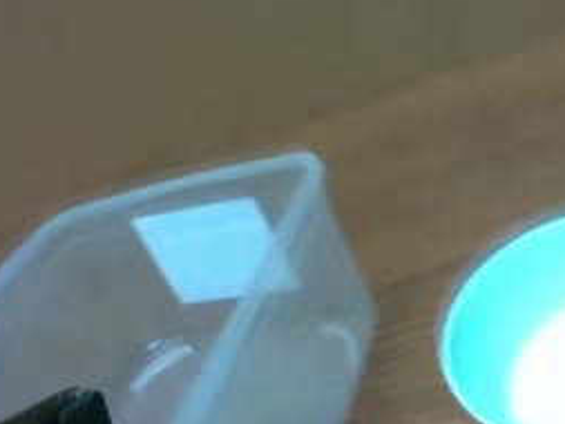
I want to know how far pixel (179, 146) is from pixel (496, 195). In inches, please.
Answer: 15.0
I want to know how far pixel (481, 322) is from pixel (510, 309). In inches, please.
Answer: 0.7
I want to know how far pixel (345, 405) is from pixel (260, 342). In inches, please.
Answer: 3.1
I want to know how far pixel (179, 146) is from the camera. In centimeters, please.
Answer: 73.4
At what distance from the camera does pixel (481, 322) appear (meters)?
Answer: 0.294
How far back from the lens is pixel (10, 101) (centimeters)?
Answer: 75.4
